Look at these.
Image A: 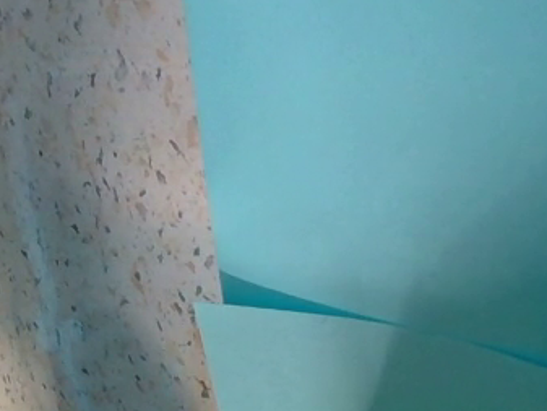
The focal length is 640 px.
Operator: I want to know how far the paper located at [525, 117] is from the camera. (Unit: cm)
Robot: 6.3 cm
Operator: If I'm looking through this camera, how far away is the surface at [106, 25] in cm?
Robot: 11.6 cm
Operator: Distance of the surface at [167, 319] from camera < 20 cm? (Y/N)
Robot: Y
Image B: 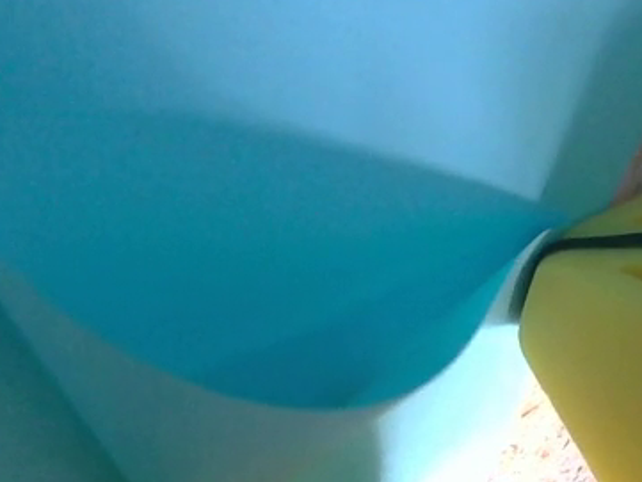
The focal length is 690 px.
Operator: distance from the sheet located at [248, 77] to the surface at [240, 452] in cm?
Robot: 3.9 cm
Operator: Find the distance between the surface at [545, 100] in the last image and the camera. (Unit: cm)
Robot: 7.6 cm
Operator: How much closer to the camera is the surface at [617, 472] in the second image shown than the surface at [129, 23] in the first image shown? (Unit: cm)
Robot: 3.5 cm
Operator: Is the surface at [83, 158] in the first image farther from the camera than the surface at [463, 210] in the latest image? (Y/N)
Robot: Y
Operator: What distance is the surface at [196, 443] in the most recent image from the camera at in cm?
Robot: 6.9 cm
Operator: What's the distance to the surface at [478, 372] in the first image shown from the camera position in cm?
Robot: 7.1 cm
